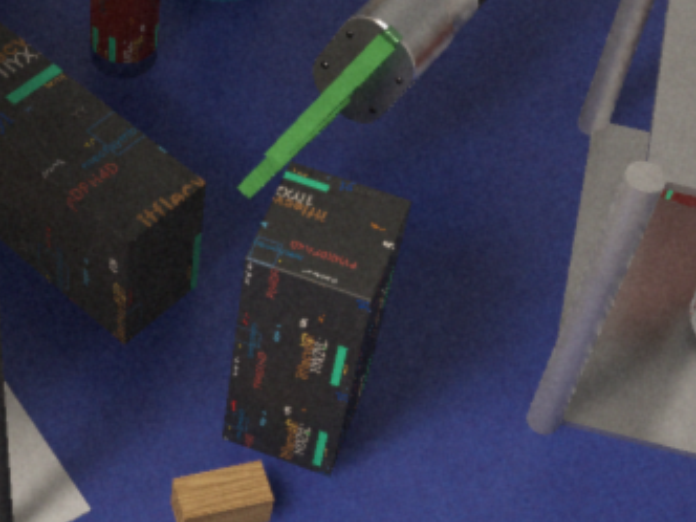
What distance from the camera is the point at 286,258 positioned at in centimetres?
83.6

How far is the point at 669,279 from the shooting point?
3.541 ft

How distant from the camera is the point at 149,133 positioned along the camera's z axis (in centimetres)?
110.6

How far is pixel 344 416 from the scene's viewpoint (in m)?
0.917

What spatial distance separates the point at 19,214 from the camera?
99.7 cm
